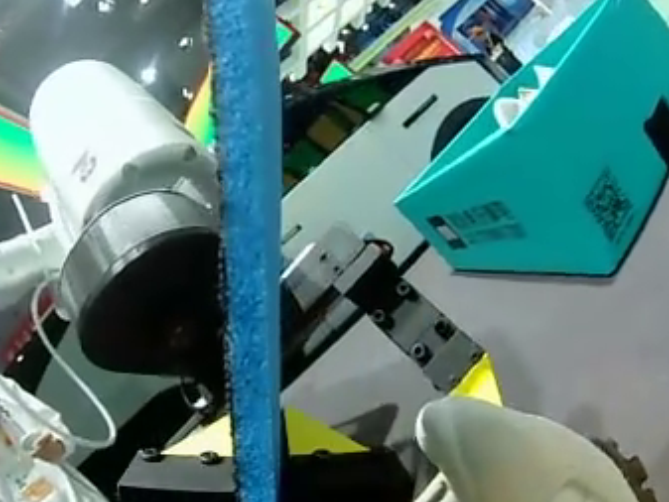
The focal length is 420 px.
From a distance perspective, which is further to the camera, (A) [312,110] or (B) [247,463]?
(A) [312,110]

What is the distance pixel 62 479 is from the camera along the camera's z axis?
3.230ft

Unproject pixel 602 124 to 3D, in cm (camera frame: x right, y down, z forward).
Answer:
(21.8, -9.9, 27.6)

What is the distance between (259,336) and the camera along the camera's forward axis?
0.06 meters

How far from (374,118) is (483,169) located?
7.964ft

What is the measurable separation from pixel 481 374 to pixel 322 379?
0.62 metres

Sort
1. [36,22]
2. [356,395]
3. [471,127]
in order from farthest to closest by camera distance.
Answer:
[36,22] → [471,127] → [356,395]

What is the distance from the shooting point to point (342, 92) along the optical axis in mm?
2631

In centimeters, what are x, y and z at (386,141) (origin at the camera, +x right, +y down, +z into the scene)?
(34.2, -69.4, 262.9)

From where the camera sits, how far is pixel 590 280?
0.985ft

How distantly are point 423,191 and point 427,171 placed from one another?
6.72 inches

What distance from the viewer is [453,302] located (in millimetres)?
535

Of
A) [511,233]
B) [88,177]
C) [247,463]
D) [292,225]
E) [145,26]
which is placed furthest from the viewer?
[145,26]

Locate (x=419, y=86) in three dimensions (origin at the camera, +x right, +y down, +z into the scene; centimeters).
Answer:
(60.5, -110.4, 266.9)

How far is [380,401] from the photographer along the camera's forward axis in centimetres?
45.8

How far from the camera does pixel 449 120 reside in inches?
105.59

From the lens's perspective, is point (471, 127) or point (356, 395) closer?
point (356, 395)

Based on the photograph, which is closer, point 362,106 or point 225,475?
point 225,475

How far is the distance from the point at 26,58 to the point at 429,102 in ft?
17.81

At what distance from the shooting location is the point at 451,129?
2682 millimetres

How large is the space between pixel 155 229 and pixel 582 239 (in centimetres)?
29.9

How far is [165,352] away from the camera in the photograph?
14.1cm

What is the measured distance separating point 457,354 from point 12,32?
6417mm
